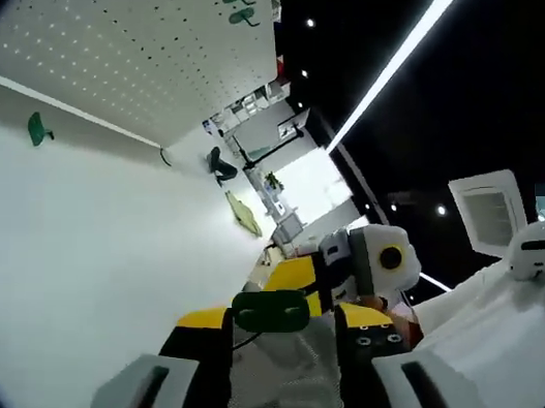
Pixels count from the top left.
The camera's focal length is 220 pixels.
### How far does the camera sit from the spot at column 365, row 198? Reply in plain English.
Depth: 539.0cm.

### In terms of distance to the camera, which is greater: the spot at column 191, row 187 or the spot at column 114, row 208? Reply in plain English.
I think the spot at column 191, row 187.

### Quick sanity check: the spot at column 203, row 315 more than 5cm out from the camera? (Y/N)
Y

